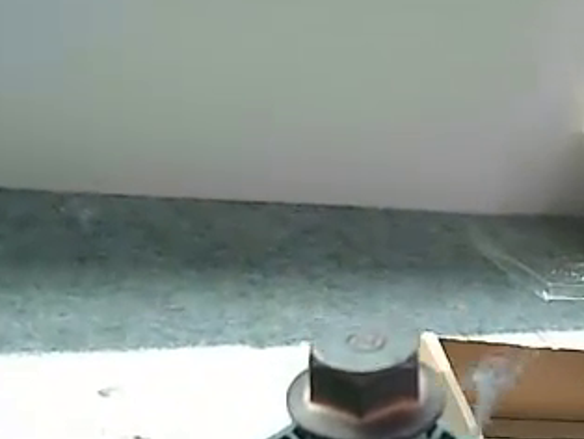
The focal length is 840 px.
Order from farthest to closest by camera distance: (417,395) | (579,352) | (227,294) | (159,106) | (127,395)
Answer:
(159,106), (227,294), (579,352), (127,395), (417,395)

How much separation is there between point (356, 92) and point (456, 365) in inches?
8.61

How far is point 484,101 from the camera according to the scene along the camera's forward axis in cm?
57.7

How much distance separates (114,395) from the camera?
1.194ft

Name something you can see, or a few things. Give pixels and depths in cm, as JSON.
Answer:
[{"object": "bolt", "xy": [365, 395], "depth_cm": 11.1}]

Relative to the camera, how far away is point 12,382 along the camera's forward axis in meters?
0.36

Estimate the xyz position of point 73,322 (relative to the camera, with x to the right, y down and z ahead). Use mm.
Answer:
(-101, 48, 401)

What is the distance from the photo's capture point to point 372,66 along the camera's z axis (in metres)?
0.53

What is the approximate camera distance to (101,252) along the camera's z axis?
1.505 ft

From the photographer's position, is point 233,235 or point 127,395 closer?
point 127,395

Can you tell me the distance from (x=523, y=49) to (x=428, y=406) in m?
0.49

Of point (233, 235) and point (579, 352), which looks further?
point (233, 235)

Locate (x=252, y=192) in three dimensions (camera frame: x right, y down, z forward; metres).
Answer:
(-0.025, -0.017, 0.552)

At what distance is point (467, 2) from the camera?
1.750ft

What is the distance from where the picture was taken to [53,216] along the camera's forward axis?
0.48 meters

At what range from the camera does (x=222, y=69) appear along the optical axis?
1.646 feet

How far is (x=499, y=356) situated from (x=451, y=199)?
242mm
